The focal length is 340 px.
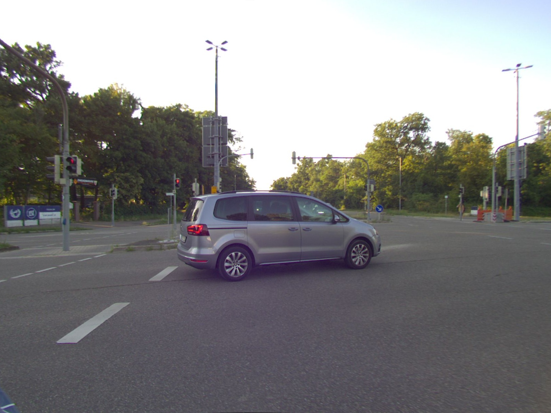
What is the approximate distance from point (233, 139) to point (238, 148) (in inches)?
88.9

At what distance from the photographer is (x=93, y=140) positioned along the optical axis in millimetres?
36675

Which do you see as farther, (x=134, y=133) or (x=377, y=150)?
(x=377, y=150)

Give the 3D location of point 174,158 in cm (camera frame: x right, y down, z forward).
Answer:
(-1360, -630, 4513)

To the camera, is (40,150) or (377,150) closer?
(40,150)

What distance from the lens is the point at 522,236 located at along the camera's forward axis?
1590 centimetres

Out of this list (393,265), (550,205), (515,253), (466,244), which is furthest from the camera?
(550,205)

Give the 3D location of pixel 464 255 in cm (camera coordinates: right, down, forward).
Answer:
(511, 129, 975)

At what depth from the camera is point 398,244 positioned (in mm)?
12422

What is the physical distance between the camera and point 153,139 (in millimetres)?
39685

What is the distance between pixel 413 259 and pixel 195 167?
54054mm

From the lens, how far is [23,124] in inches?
1108

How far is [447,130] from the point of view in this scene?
80742mm

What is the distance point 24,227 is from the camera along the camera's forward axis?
2552 cm

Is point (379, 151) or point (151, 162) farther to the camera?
point (379, 151)

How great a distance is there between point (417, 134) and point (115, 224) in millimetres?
61084

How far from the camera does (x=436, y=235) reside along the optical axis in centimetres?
1619

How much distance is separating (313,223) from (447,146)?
7055cm

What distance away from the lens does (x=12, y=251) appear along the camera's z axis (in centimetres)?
1084

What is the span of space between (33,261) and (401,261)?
960 cm

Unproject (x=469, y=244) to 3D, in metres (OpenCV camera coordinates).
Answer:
(6.52, 1.26, 12.10)

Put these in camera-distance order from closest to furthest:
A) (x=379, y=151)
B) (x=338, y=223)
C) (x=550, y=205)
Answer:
(x=338, y=223) < (x=550, y=205) < (x=379, y=151)

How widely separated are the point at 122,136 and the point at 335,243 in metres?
33.9
